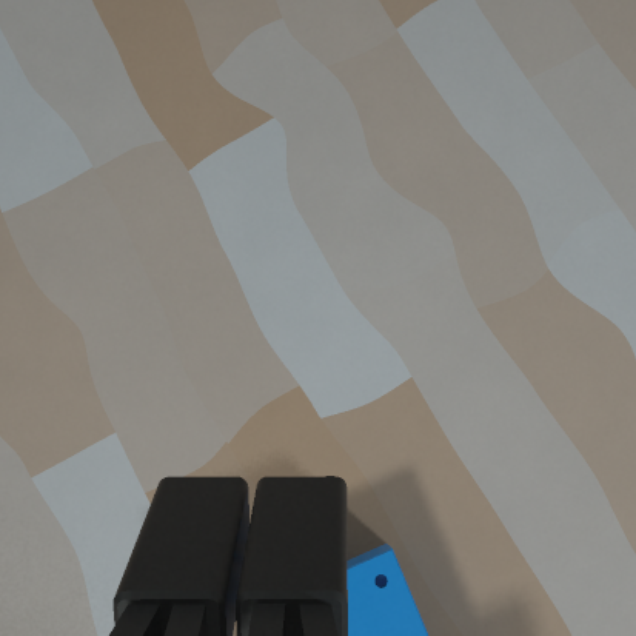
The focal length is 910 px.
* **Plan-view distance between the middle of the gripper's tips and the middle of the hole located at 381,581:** 32 millimeters
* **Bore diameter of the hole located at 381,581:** 4 millimeters
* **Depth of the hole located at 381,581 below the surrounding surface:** 5 millimeters
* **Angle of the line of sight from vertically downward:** 12 deg
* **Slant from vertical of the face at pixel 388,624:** 90 deg
